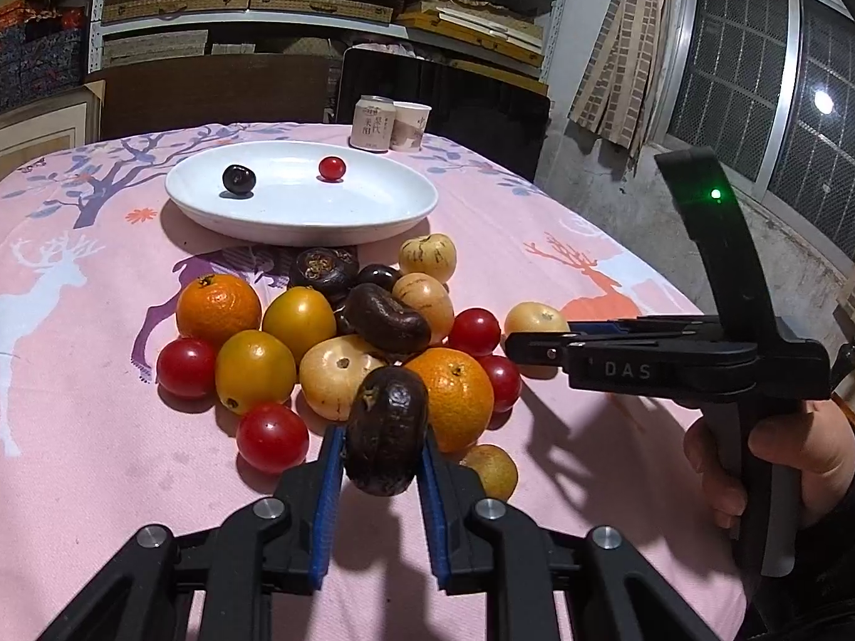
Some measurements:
If a hook dragged the small red tomato seen at [274, 438] horizontally until it lined up with the picture's centre, would it move right or left? Return JSON.
=> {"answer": "right"}
A pointer held at the dark round fruit seen at [238, 178] should indicate the dark brown wrinkled fruit seen at [388, 419]. Which way in the image does it aim horizontally, right or left? Return JSON.
=> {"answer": "right"}
Rebuilding this photo as paper cutout layers, should the small red tomato seen at [274, 438] be placed in front of the small red fruit seen at [332, 167]? Return JSON.
=> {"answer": "yes"}
